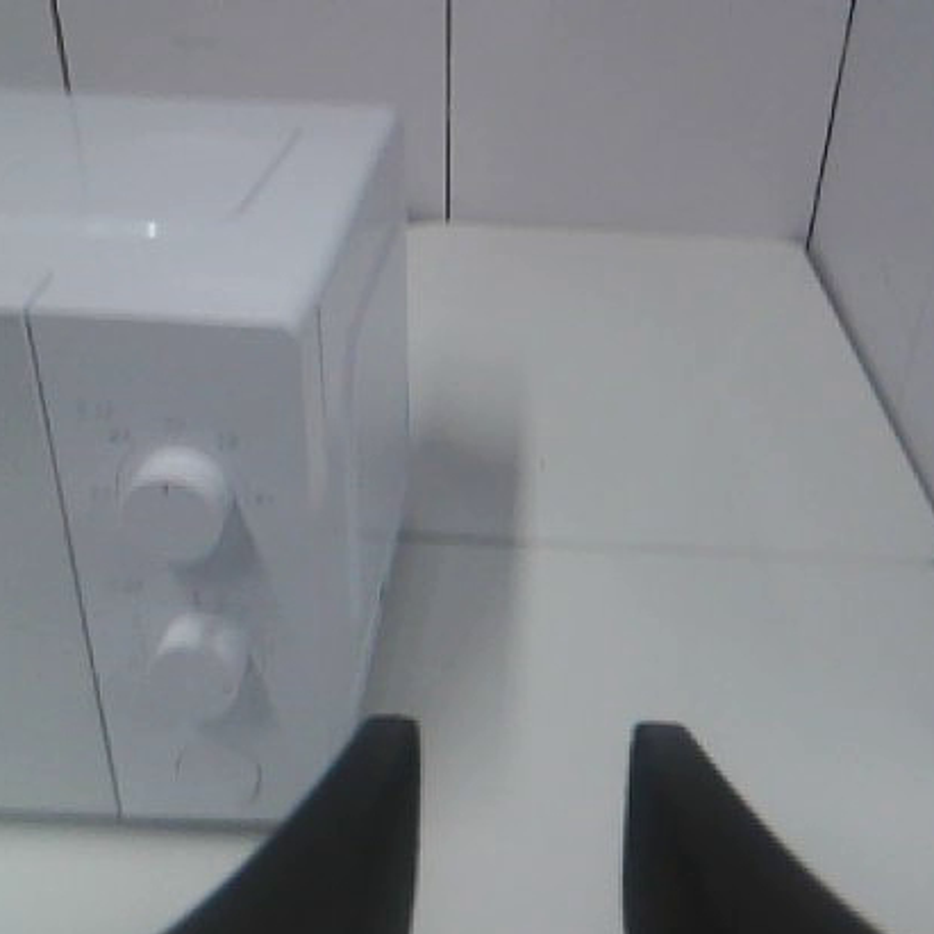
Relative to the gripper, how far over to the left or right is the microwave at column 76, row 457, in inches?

From here, 5.3 inches to the left.

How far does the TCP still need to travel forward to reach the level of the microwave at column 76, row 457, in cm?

About 23.5 centimetres, forward only.

